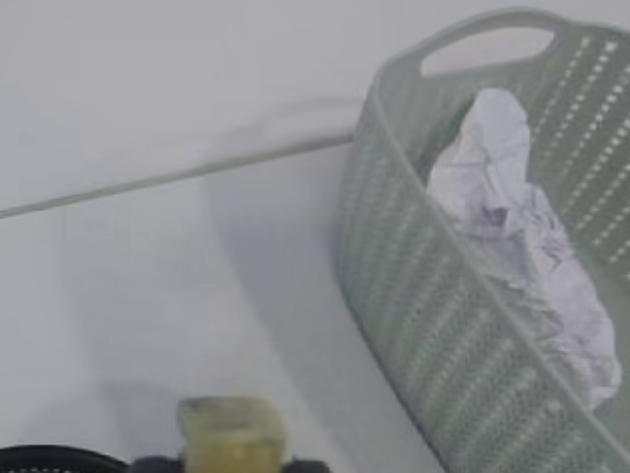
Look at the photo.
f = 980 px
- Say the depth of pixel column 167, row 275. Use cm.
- Close to 38.9 centimeters.
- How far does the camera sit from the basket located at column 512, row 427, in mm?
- Roughly 314 millimeters from the viewpoint.
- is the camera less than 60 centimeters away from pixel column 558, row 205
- Yes.
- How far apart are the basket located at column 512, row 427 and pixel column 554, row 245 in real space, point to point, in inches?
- Best guess: 4.2 inches.
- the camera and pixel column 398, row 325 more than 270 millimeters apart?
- Yes.
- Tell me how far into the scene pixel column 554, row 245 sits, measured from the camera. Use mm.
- Approximately 400 millimeters.
